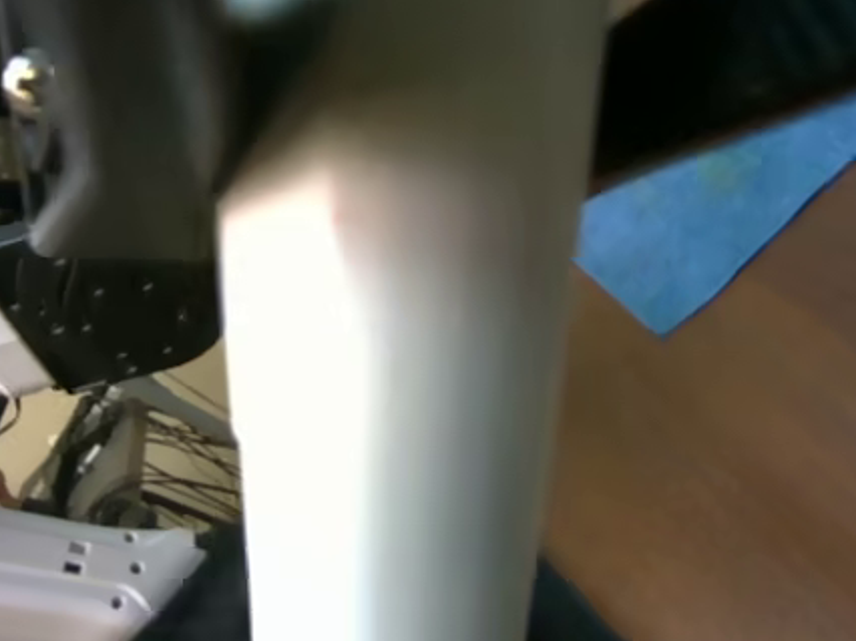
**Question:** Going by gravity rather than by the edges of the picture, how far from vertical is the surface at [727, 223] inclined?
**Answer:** 90 degrees

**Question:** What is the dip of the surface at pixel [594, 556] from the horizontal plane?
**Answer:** 0 degrees

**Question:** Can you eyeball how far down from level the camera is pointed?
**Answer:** 34 degrees

